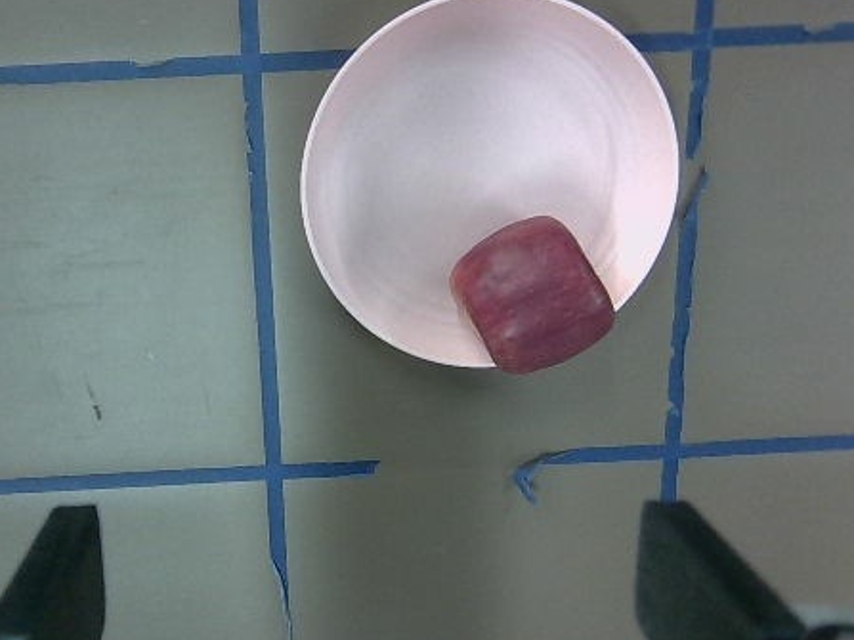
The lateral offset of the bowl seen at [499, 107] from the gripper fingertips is 0.085m to the right.
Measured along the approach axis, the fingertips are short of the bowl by 0.342m.
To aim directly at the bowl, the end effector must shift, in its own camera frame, up.
